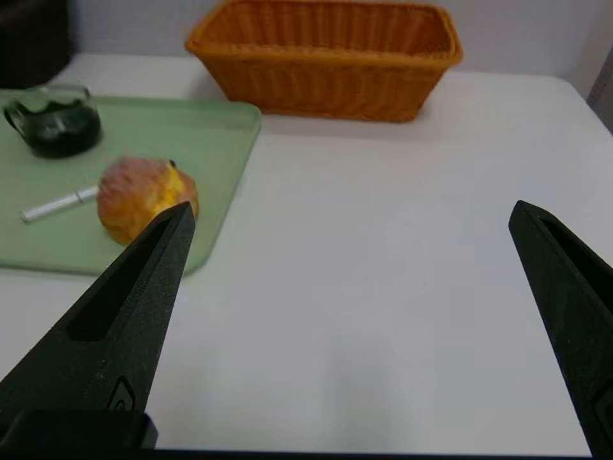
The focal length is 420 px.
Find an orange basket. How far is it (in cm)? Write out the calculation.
Pixel: (324, 61)
Edge pixels: (193, 54), (456, 64)
Apparent size = sqrt((456 - 193)^2 + (64 - 54)^2) = 263 px
Actual size ≈ 26.7 cm
Distance from the camera = focal length * actual size / apparent size = 420 * 26.7 / 263 = 42.6 cm
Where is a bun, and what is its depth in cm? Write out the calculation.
Pixel: (143, 194)
Edge pixels: (98, 212), (188, 174)
Apparent size = sqrt((188 - 98)^2 + (212 - 174)^2) = 98 px
Actual size ≈ 7.4 cm
Distance from the camera = focal length * actual size / apparent size = 420 * 7.4 / 98 = 31.7 cm
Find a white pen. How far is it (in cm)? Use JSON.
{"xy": [60, 202], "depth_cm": 36.0}
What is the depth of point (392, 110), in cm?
47.1
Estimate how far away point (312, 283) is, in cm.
31.1
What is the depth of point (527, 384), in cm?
25.6
